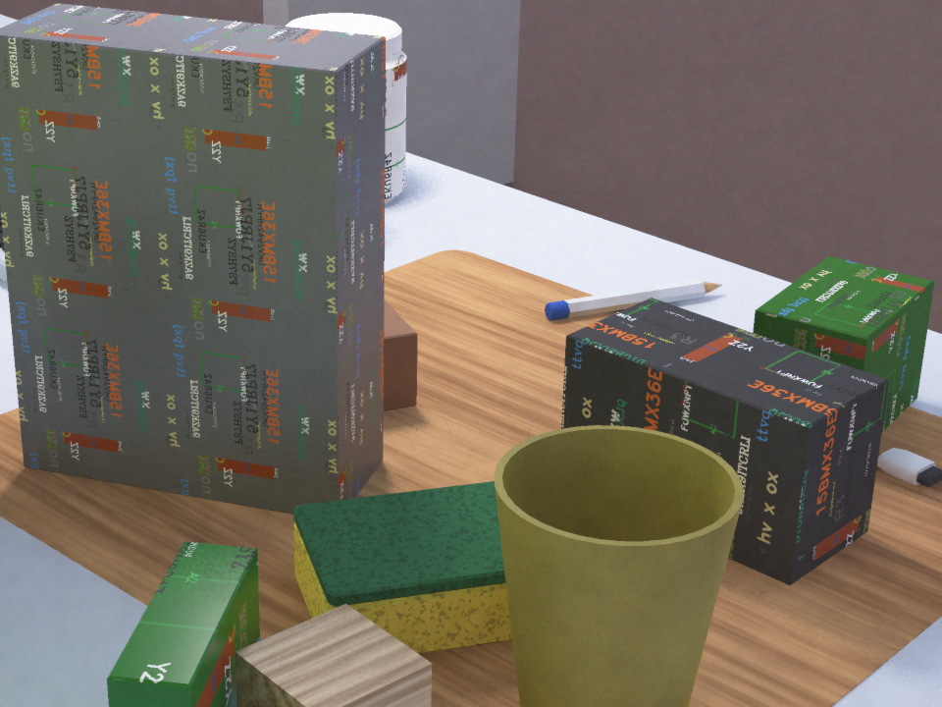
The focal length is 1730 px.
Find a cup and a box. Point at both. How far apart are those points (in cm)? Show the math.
Cup: at (611, 591), depth: about 58.2 cm
Box: at (191, 631), depth: about 57.4 cm
Difference in the image plane: about 14.0 cm
Depth difference = 58.2 - 57.4 = 0.8 cm
Total distance = sqrt(difference in the image plane^2 + depth difference^2) = sqrt(14.0^2 + 0.8^2) = 14.0 cm
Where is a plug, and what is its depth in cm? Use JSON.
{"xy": [910, 467], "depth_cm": 81.9}
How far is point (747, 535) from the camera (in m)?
0.744
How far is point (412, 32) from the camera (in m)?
3.039
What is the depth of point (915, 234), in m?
3.164
